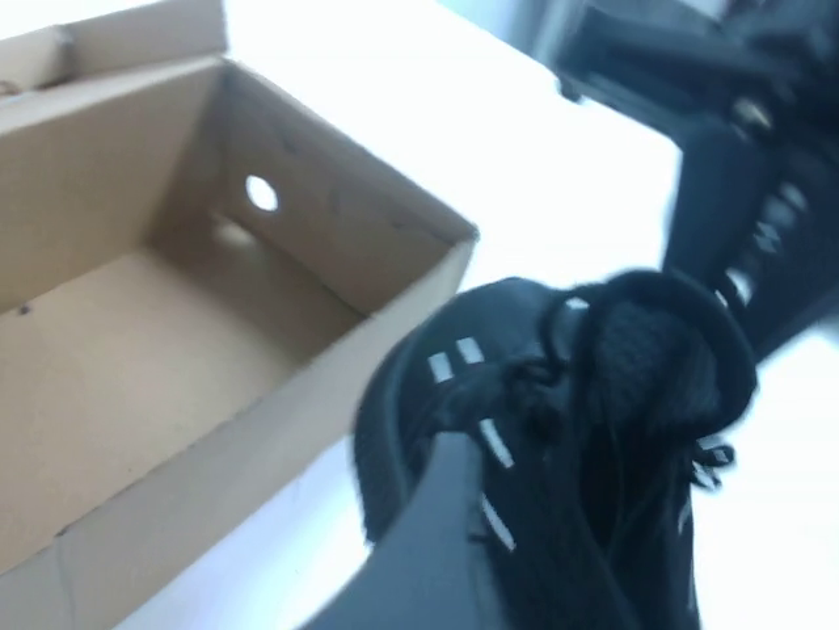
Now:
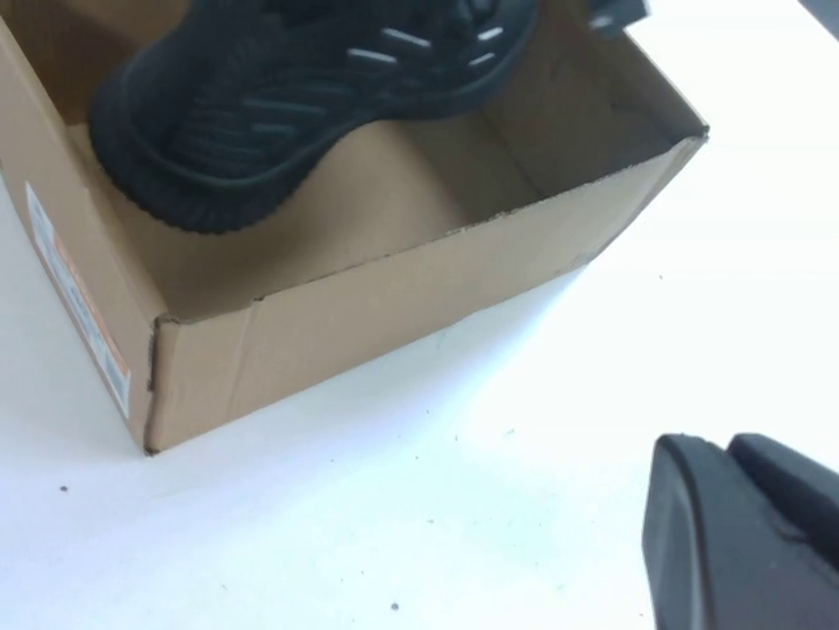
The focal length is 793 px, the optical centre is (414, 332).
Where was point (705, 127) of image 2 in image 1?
[475, 228]
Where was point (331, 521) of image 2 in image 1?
out of view
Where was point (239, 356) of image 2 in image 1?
[62, 592]
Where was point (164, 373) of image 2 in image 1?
out of view
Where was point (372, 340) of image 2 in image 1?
[217, 517]
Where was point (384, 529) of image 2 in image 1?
out of view
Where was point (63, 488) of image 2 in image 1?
out of view
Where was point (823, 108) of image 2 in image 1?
[599, 163]
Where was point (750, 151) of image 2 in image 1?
[544, 221]
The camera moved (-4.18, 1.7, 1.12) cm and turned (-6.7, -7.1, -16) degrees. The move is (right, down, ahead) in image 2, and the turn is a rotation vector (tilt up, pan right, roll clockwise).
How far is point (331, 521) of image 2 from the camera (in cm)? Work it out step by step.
Match in image 1: out of view, so can't triangulate
Estimated depth ≈ 38.3 cm
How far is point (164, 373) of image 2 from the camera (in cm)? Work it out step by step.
Match in image 1: out of view, so can't triangulate
Estimated depth ≈ 29.5 cm
